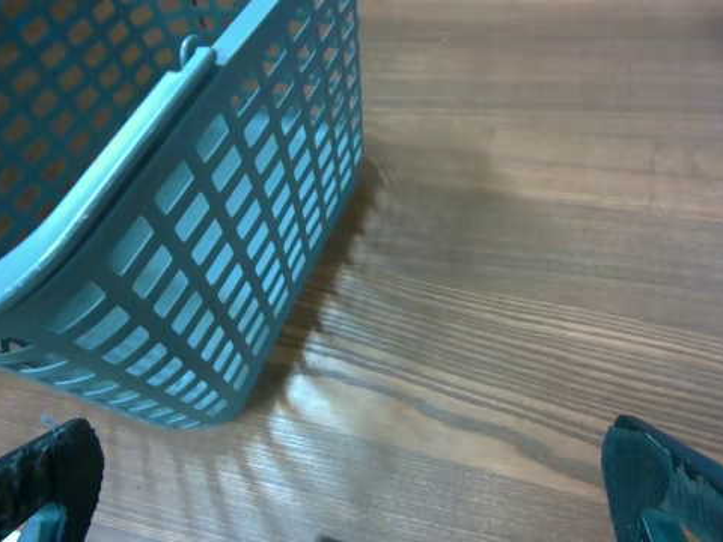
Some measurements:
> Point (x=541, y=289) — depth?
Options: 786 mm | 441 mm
441 mm
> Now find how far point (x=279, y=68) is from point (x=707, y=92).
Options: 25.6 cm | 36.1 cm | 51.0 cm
51.0 cm
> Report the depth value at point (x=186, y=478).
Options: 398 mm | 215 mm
398 mm
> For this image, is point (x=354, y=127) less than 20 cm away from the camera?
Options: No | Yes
No
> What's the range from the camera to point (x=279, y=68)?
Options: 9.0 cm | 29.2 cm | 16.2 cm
29.2 cm
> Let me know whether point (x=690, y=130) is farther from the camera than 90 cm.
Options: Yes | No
No
